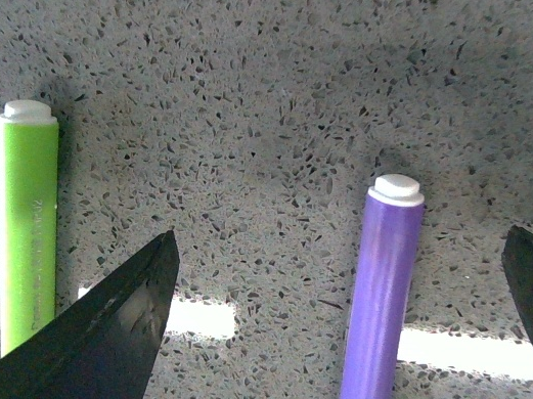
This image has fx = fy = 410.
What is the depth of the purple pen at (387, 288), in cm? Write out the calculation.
Real size ~ 1.5 cm
Edges: (355, 284), (409, 291)
Size in pixels = sqrt((409 - 355)**2 + (291 - 284)**2) = 54 px
Distance = focal length * real size / size in pixels = 410 * 1.5 / 54 = 11.4 cm
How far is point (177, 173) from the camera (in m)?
0.125
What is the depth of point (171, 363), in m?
0.139
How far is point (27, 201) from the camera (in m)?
0.124
